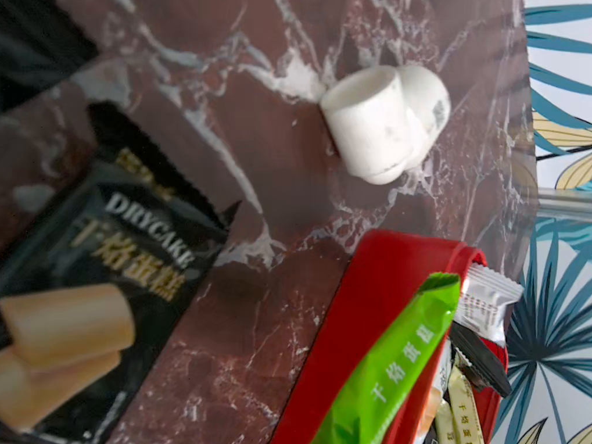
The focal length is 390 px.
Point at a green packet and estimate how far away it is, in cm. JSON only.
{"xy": [375, 390], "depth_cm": 10.4}
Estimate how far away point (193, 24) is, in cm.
11.7
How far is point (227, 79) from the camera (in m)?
0.13
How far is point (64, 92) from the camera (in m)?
0.09
